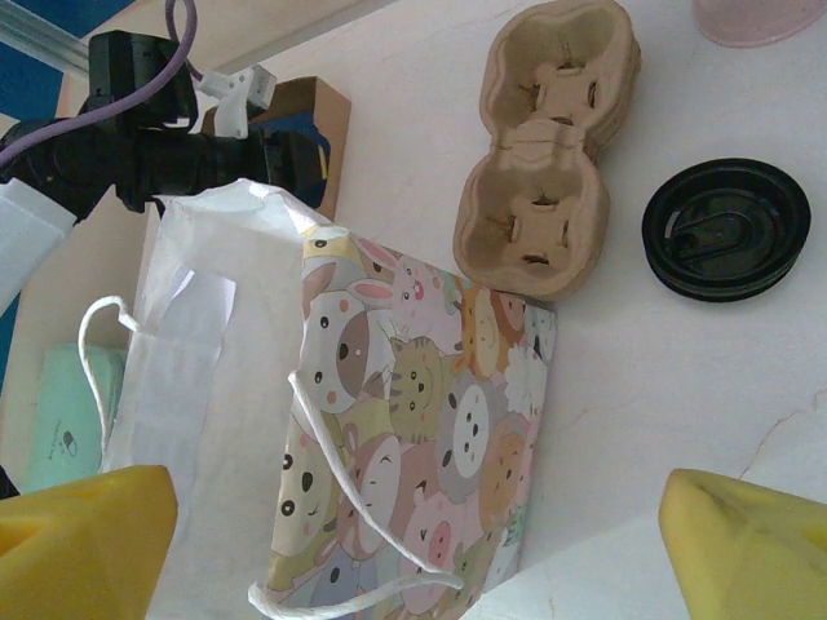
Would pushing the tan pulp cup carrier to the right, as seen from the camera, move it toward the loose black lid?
yes
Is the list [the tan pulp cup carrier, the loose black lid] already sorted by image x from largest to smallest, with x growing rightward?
no
